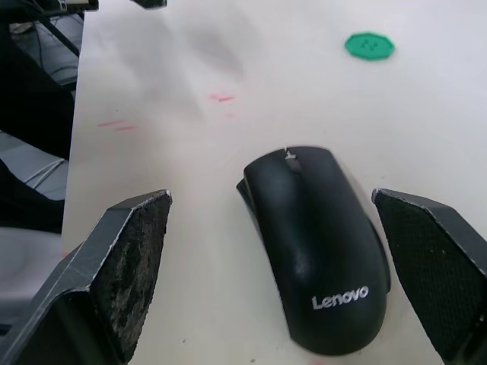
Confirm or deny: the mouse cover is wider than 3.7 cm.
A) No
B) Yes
B)

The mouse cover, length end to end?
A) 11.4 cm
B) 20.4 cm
A)

